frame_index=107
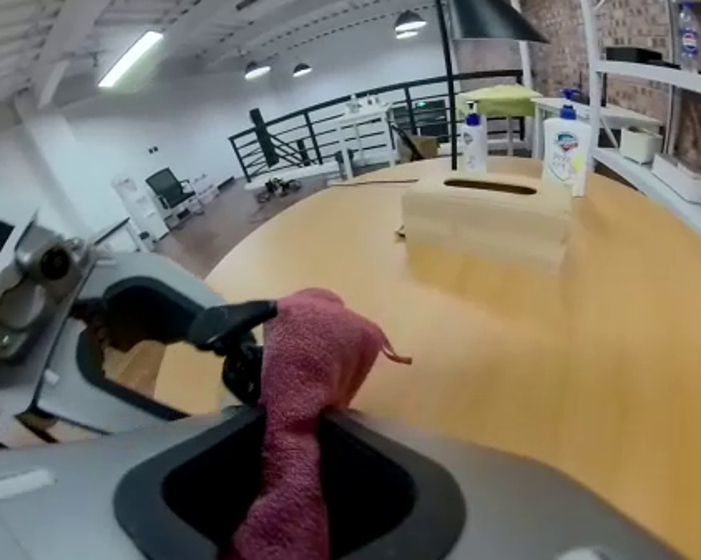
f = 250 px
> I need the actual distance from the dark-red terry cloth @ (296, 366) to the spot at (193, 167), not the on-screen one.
Roughly 508 centimeters.
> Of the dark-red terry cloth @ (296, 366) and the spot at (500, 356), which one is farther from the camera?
The spot at (500, 356), it's more distant.
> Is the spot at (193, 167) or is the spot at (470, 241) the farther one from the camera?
The spot at (193, 167), it's more distant.
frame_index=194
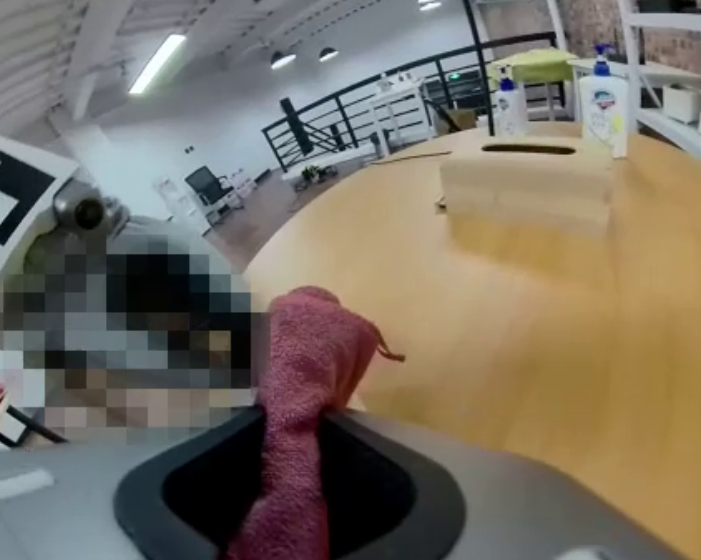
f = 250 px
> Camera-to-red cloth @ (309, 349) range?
I'd say 10 centimeters.
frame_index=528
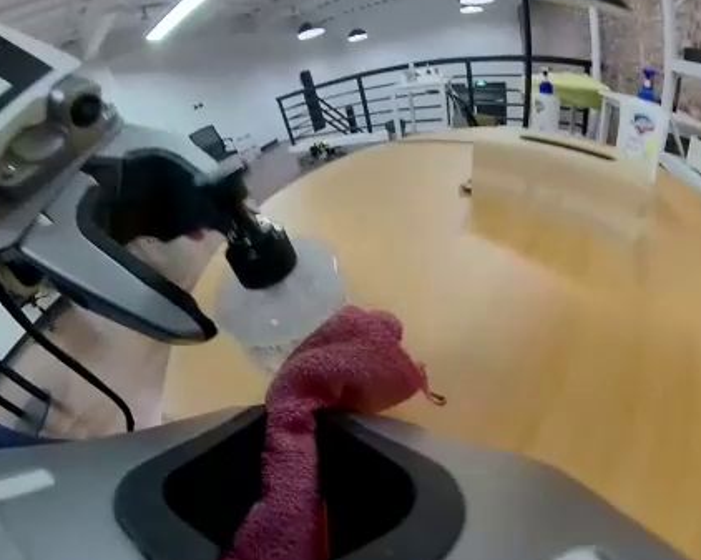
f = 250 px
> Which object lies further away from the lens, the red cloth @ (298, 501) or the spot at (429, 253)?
The spot at (429, 253), it's more distant.
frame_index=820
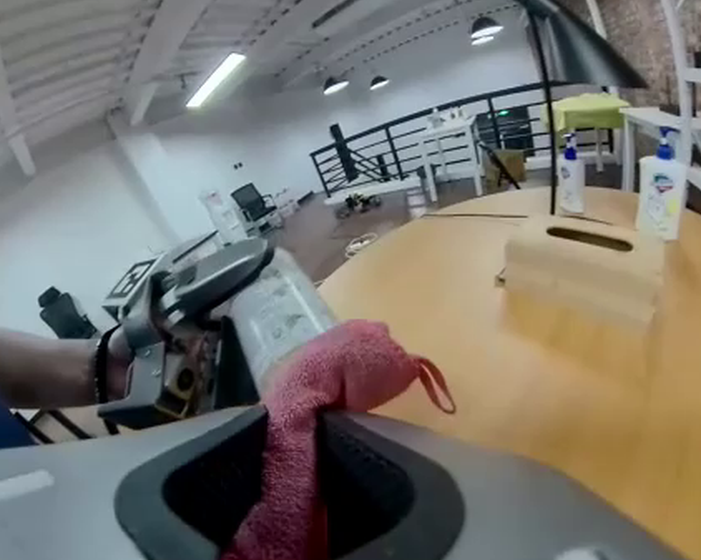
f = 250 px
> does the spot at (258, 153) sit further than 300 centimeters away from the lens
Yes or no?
Yes.
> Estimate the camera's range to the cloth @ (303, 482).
I'd estimate 8 centimeters.
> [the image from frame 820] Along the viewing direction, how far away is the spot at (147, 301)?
The spot at (147, 301) sits about 15 centimeters away.
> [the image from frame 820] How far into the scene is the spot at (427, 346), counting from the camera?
It's roughly 37 centimeters from the lens.
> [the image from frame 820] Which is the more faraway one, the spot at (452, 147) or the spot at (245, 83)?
I'd go with the spot at (245, 83).
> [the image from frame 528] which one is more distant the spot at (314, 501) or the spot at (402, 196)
The spot at (402, 196), it's more distant.
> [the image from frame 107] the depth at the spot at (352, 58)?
The camera is 413 centimeters from the spot at (352, 58).
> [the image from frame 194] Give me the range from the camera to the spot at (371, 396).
Somewhere near 23 centimeters.
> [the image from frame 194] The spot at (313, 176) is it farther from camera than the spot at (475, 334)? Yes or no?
Yes.
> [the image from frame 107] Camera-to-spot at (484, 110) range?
Depth: 178 centimeters.
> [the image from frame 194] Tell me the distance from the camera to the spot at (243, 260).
Around 234 centimeters.
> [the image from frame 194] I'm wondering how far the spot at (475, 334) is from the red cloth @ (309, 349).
Best guess: 19 centimeters.
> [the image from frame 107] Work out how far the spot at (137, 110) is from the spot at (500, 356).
Close to 512 centimeters.
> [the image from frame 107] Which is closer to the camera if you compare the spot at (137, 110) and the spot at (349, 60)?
The spot at (137, 110) sits closer.
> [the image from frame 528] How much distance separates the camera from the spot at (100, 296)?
About 6 centimeters.
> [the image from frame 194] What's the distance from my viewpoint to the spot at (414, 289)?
Close to 31 centimeters.
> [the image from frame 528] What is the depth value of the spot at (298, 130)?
Roughly 386 centimeters.
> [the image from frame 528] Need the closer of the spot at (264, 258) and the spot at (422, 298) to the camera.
Should be the spot at (264, 258).
